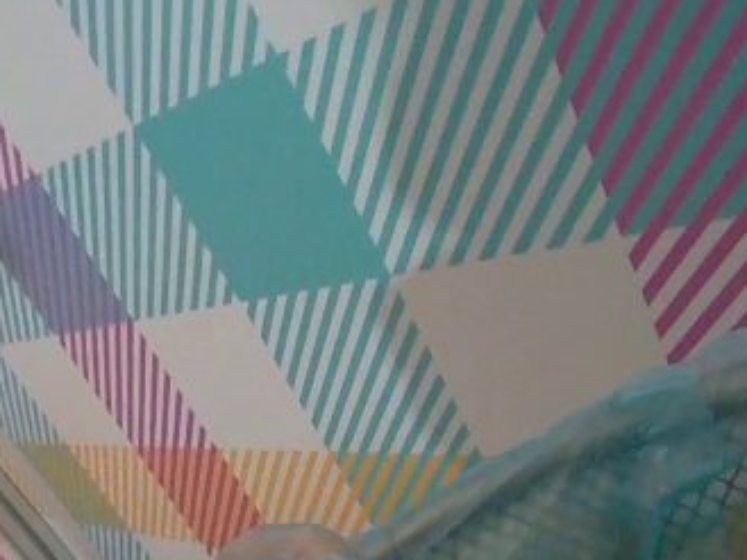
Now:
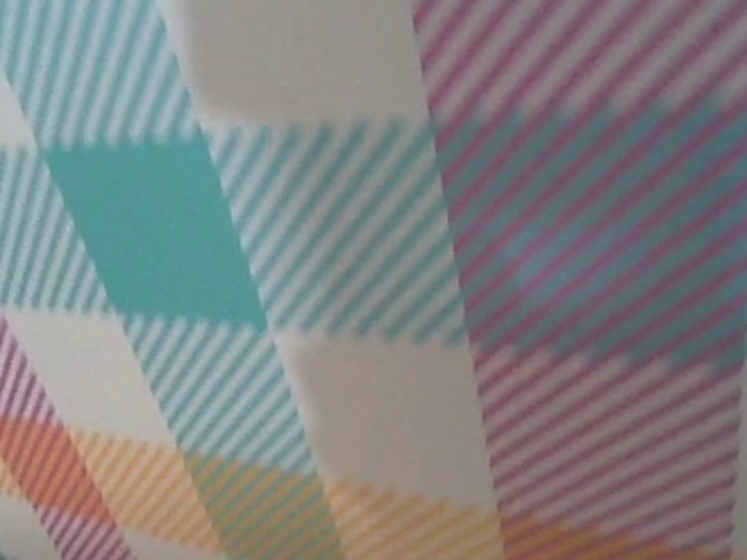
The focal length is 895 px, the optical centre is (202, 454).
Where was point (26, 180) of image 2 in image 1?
[130, 169]
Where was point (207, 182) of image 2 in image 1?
[293, 112]
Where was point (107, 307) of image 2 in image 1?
[230, 296]
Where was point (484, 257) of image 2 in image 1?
[610, 105]
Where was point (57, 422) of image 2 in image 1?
[211, 447]
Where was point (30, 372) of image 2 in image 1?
[176, 393]
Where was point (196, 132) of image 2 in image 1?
[269, 54]
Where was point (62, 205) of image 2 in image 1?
[166, 187]
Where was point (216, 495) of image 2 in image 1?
[377, 498]
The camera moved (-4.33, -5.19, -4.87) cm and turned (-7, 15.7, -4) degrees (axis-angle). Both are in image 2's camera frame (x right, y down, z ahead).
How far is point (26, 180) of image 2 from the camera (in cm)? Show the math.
Same point in image 1: (130, 169)
Lens distortion: small
With the camera's turn undone = (130, 169) rotated by (7, -15.7, 4) degrees = (-112, 6)
Shift in y = 6 - 180 = -174 px
Pixels from centre = 6 - 454 = -448 px
Depth = (focal length * move down - pixels from centre * move ahead) / shift = (895 * (-5.19) - (-448) * (-4.87)) / (-174) = (-4645.05 - 2181.76) / (-174) = -6826.81 / (-174) = 39.2 cm
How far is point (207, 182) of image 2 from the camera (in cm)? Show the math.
Same point in image 1: (293, 112)
Lens distortion: small
With the camera's turn undone = (293, 112) rotated by (7, -15.7, 4) degrees = (73, -24)
Shift in y = -24 - 182 = -206 px
Pixels from centre = -24 - 454 = -478 px
Depth = (focal length * move down - pixels from centre * move ahead) / shift = (895 * (-5.19) - (-478) * (-4.87)) / (-206) = (-4645.05 - 2327.86) / (-206) = -6972.91 / (-206) = 33.8 cm
